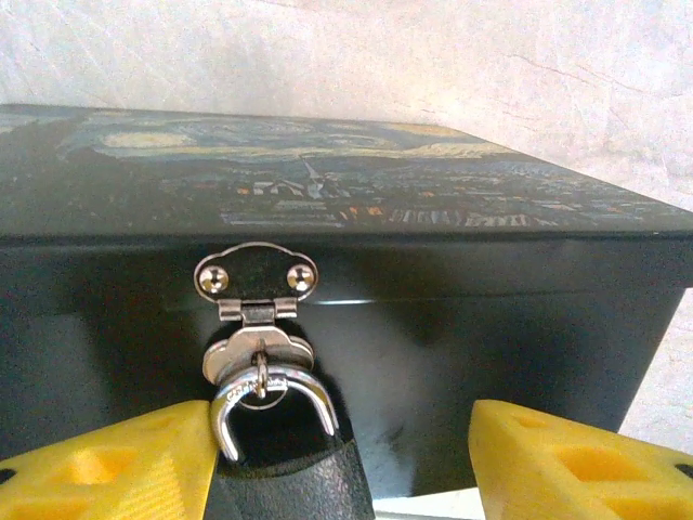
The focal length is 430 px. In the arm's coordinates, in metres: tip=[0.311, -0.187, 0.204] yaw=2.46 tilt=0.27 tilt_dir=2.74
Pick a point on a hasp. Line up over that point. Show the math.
Hasp: at (257, 278)
Going straight down, the gripper lands at: (341, 415)
Offset right in the image ≈ -0.016 m
Offset up in the image ≈ 0.034 m
Image right, in the arm's axes = (cos(yaw), sin(yaw)) = (cos(2.46), sin(2.46)) = (-0.777, 0.630)
Image up, in the arm's axes = (-sin(yaw), cos(yaw)) = (-0.630, -0.777)
Move = offset right × image right + offset up × image up = -0.016 × (-0.777, 0.630) + 0.034 × (-0.630, -0.777) = (-0.009, -0.036) m
Target = tip + move = (0.311, -0.187) + (-0.009, -0.036) = (0.302, -0.223) m
Length of the move = √((-0.009)² + (-0.036)²) = 0.037 m
Lined up to begin with (within 0.02 m)? 0.037 ≥ 0.02, so no
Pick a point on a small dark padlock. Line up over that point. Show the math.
Small dark padlock: at (290, 477)
Going straight down, the gripper lands at: (341, 415)
Offset right in the image ≈ -0.013 m
Offset up in the image ≈ -0.008 m
Image right, in the arm's axes = (cos(yaw), sin(yaw)) = (cos(2.46), sin(2.46)) = (-0.777, 0.630)
Image up, in the arm's axes = (-sin(yaw), cos(yaw)) = (-0.630, -0.777)
Move = offset right × image right + offset up × image up = -0.013 × (-0.777, 0.630) + (-0.008) × (-0.630, -0.777) = (0.015, -0.002) m
Target = tip + move = (0.311, -0.187) + (0.015, -0.002) = (0.326, -0.189) m
Length of the move = √(0.015² + (-0.002)²) = 0.015 m
Lined up to begin with (within 0.02 m)? 0.015 < 0.02, so yes
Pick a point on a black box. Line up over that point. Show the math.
Black box: at (487, 313)
Going straight down, the gripper lands at: (341, 415)
Offset right in the image ≈ 0.037 m
Offset up in the image ≈ 0.018 m
Image right, in the arm's axes = (cos(yaw), sin(yaw)) = (cos(2.46), sin(2.46)) = (-0.777, 0.630)
Image up, in the arm's axes = (-sin(yaw), cos(yaw)) = (-0.630, -0.777)
Move = offset right × image right + offset up × image up = 0.037 × (-0.777, 0.630) + 0.018 × (-0.630, -0.777) = (-0.040, 0.009) m
Target = tip + move = (0.311, -0.187) + (-0.040, 0.009) = (0.271, -0.178) m
Length of the move = √((-0.040)² + 0.009²) = 0.041 m
Lined up to begin with (within 0.02 m)? 0.041 ≥ 0.02, so no
